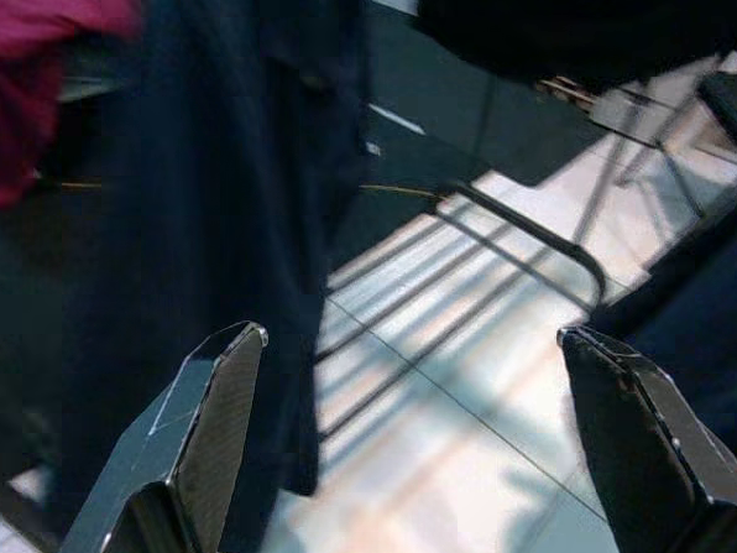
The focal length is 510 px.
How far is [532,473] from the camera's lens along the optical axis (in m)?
0.815

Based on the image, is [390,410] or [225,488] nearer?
[225,488]

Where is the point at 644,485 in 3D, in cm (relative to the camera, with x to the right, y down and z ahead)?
(4.3, 3.2, 7.6)

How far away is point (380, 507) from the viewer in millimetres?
778

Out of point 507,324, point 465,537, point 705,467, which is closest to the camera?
point 705,467

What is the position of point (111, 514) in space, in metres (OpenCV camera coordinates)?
(-0.032, 0.030, 0.064)

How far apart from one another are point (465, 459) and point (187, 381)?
2.698 feet

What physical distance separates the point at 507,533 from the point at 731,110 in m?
0.963

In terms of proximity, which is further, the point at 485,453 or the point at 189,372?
the point at 485,453

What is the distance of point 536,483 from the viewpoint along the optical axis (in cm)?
80.3

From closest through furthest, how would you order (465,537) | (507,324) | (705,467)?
(705,467) < (465,537) < (507,324)

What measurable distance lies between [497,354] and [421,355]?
0.154 m

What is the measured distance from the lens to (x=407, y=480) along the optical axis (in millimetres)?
807

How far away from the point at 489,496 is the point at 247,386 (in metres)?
0.792

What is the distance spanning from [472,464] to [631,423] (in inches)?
31.78

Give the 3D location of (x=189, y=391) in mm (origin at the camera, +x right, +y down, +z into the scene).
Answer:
(-28, 18, 81)

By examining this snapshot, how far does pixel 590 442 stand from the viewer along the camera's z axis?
0.096 meters

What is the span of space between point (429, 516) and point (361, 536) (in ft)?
0.353

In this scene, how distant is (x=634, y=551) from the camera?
77 mm

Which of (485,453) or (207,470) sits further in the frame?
(485,453)

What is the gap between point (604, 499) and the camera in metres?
0.089

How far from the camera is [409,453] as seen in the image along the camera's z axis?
33.04 inches

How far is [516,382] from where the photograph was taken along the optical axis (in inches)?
36.72
